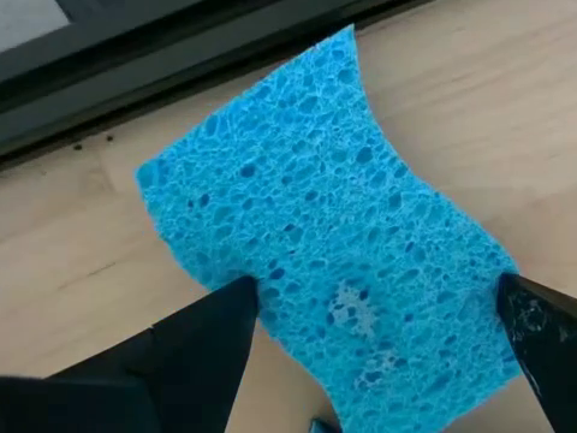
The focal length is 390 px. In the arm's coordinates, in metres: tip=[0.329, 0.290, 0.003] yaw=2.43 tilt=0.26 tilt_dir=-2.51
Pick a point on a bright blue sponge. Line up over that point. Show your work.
Bright blue sponge: pixel (290, 202)
Going straight down, the gripper lands at: (375, 288)
Offset right in the image ≈ -0.024 m
Offset up in the image ≈ 0.024 m
Image right, in the arm's axes = (cos(yaw), sin(yaw)) = (cos(2.43), sin(2.43)) = (-0.757, 0.653)
Image up, in the arm's axes = (-sin(yaw), cos(yaw)) = (-0.653, -0.757)
Move = offset right * image right + offset up * image up = -0.024 * (-0.757, 0.653) + 0.024 * (-0.653, -0.757) = (0.002, -0.034) m
New position = tip + move = (0.329, 0.290) + (0.002, -0.034) = (0.331, 0.256) m
Length of the move = sqrt(0.002^2 + (-0.034)^2) = 0.034 m
Lined up already (within 0.02 m)? 0.034 >= 0.02, so no
